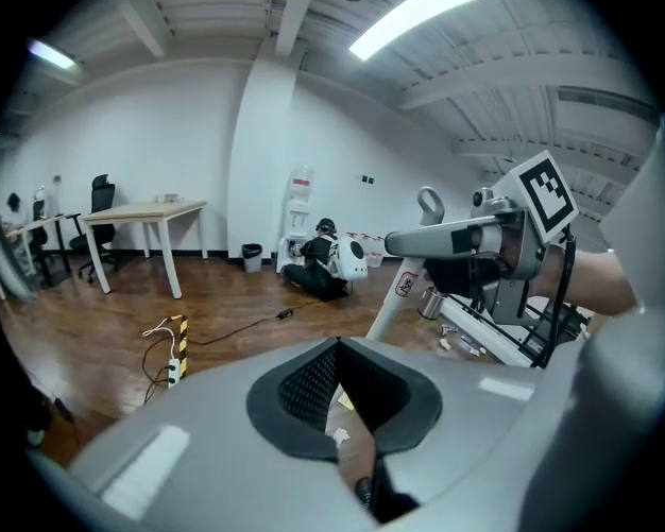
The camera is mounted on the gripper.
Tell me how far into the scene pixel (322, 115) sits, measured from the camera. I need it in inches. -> 63.7
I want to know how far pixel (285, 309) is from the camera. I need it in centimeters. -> 134.4
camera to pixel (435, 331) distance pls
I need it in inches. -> 53.7
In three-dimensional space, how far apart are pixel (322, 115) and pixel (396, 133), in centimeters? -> 127.5
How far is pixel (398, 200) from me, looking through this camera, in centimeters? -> 263.2
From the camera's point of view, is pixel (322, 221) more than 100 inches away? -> Nope
